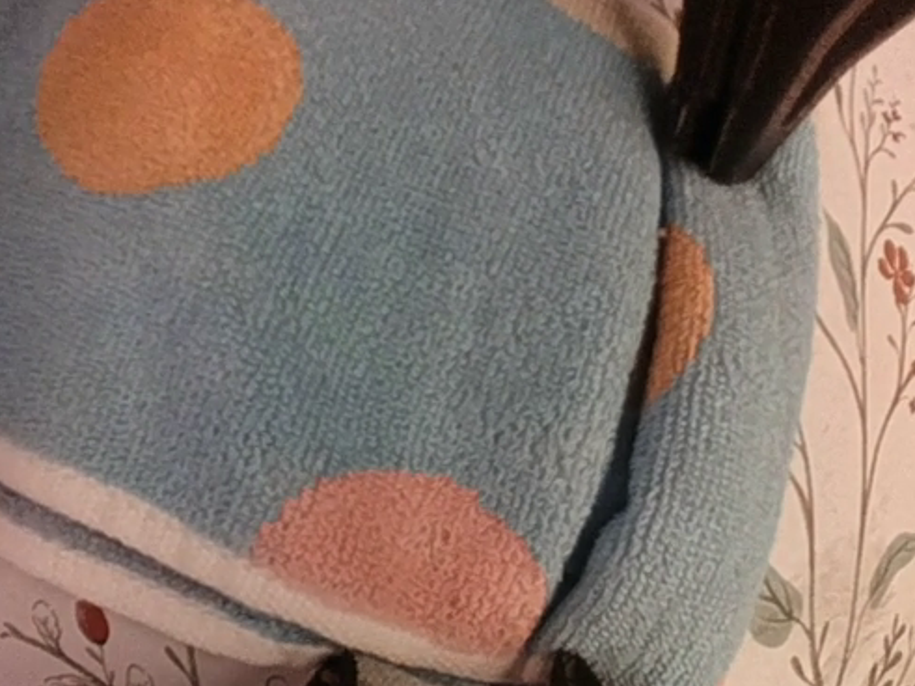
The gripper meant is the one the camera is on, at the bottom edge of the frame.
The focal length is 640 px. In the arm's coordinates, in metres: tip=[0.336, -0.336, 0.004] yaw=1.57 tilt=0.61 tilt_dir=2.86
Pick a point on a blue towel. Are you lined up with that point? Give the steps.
Blue towel: pixel (310, 317)
Where the gripper would land if lowered vertically: (453, 685)
Offset right in the picture: about -0.022 m
Offset up in the picture: about 0.056 m
Picture right, in the arm's axes = (cos(yaw), sin(yaw)) = (cos(1.57), sin(1.57)) = (0.001, 1.000)
Picture up, in the arm's axes = (-sin(yaw), cos(yaw)) = (-1.000, 0.001)
Move = offset right * picture right + offset up * picture up = -0.022 * (0.001, 1.000) + 0.056 * (-1.000, 0.001) = (-0.056, -0.022) m
Goal = tip + move = (0.336, -0.336) + (-0.056, -0.022) = (0.280, -0.358) m
Length of the move = sqrt((-0.056)^2 + (-0.022)^2) = 0.060 m
Lined up (within 0.02 m)? 0.060 >= 0.02, so no
